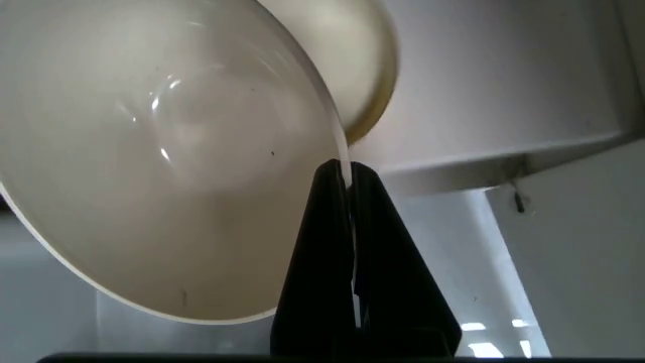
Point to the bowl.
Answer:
[171, 131]

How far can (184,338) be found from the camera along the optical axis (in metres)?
0.69

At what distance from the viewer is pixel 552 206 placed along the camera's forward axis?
33.3 centimetres

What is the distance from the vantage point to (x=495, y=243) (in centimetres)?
59.9
